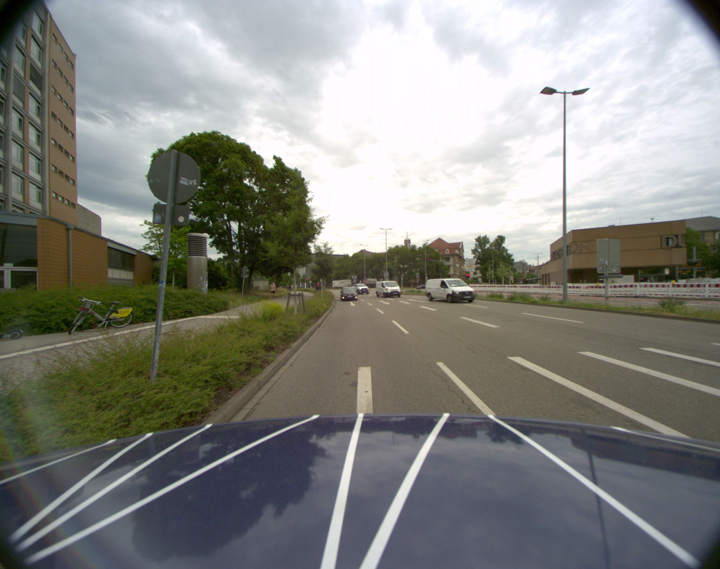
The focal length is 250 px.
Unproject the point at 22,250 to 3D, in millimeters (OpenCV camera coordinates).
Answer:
(-20289, -2221, 15160)

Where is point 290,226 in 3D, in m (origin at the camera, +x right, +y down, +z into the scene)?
(-2.87, -2.48, 10.28)

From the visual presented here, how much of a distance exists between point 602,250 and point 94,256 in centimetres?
2966

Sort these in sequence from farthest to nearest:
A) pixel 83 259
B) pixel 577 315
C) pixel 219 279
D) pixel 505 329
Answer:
pixel 219 279 → pixel 83 259 → pixel 577 315 → pixel 505 329

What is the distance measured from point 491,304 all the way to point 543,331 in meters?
9.82

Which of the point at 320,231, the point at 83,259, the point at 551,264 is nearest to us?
the point at 320,231

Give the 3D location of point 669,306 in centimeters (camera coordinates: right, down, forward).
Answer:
(1181, 73, 969)

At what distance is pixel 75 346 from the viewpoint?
22.1 feet

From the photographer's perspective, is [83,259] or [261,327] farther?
[83,259]

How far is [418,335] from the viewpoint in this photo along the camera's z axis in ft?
26.7

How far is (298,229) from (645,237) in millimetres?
37947

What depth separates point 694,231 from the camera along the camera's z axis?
254 ft

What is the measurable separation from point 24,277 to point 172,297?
40.7 feet

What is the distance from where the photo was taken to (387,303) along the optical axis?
71.0 feet

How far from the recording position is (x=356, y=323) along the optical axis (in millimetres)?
11255

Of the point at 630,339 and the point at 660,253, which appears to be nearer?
the point at 630,339

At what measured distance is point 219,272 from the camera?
37.5 meters

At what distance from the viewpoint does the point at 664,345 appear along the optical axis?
6.01 m

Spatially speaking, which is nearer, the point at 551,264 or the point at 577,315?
the point at 577,315

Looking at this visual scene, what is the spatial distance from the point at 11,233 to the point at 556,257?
54891 mm

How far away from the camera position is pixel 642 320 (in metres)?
9.26

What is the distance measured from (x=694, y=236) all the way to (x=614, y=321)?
11493 cm

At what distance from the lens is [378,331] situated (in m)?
9.11
